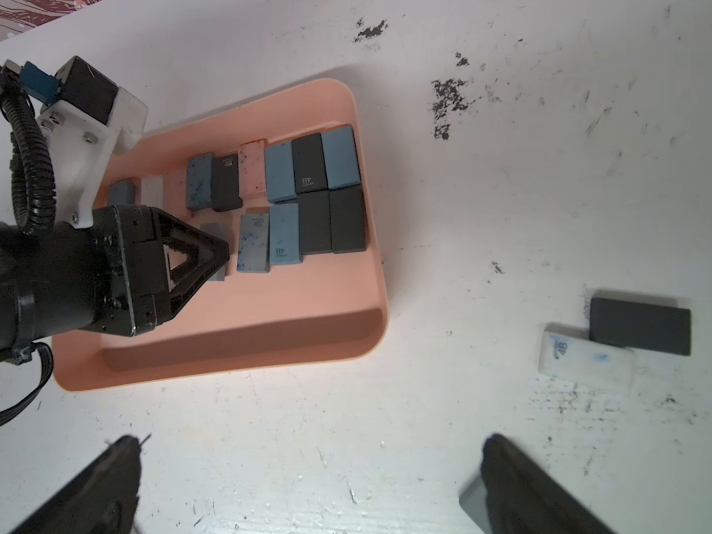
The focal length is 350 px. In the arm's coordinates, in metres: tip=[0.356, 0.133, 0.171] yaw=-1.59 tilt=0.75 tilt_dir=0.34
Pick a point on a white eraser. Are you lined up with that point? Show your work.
White eraser: pixel (582, 361)
Going straight down, the gripper lands at: (382, 389)
Error right in the image ≈ 0.119 m
Error up in the image ≈ 0.020 m
Image right, in the arm's axes = (cos(yaw), sin(yaw)) = (cos(-1.59), sin(-1.59)) = (-0.019, -1.000)
Image up, in the arm's axes = (-sin(yaw), cos(yaw)) = (1.000, -0.019)
Move = error right * image right + error up * image up = 0.119 * (-0.019, -1.000) + 0.020 * (1.000, -0.019) = (0.018, -0.119) m
Target = tip + move = (0.356, 0.133) + (0.018, -0.119) = (0.374, 0.014) m
Length of the move = sqrt(0.018^2 + (-0.119)^2) = 0.120 m
Lined up (within 0.02 m)? 0.120 >= 0.02, so no
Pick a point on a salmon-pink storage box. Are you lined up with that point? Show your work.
Salmon-pink storage box: pixel (309, 312)
Going straight down, the gripper lands at: (382, 389)
Error right in the image ≈ -0.053 m
Error up in the image ≈ 0.050 m
Image right, in the arm's axes = (cos(yaw), sin(yaw)) = (cos(-1.59), sin(-1.59)) = (-0.019, -1.000)
Image up, in the arm's axes = (-sin(yaw), cos(yaw)) = (1.000, -0.019)
Move = error right * image right + error up * image up = -0.053 * (-0.019, -1.000) + 0.050 * (1.000, -0.019) = (0.051, 0.052) m
Target = tip + move = (0.356, 0.133) + (0.051, 0.052) = (0.407, 0.185) m
Length of the move = sqrt(0.051^2 + 0.052^2) = 0.073 m
Lined up (within 0.02 m)? 0.073 >= 0.02, so no
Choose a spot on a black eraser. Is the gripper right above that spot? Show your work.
Black eraser: pixel (627, 325)
Going straight down, the gripper lands at: (382, 389)
Error right in the image ≈ 0.144 m
Error up in the image ≈ 0.040 m
Image right, in the arm's axes = (cos(yaw), sin(yaw)) = (cos(-1.59), sin(-1.59)) = (-0.019, -1.000)
Image up, in the arm's axes = (-sin(yaw), cos(yaw)) = (1.000, -0.019)
Move = error right * image right + error up * image up = 0.144 * (-0.019, -1.000) + 0.040 * (1.000, -0.019) = (0.037, -0.145) m
Target = tip + move = (0.356, 0.133) + (0.037, -0.145) = (0.393, -0.012) m
Length of the move = sqrt(0.037^2 + (-0.145)^2) = 0.150 m
Lined up (within 0.02 m)? 0.150 >= 0.02, so no
